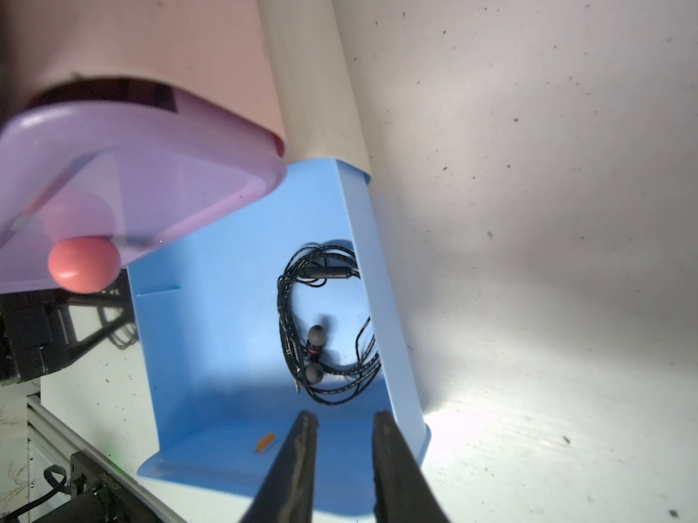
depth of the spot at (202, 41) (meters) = 0.073
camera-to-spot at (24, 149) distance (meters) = 0.059
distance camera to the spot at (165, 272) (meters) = 0.239
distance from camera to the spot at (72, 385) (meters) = 0.405
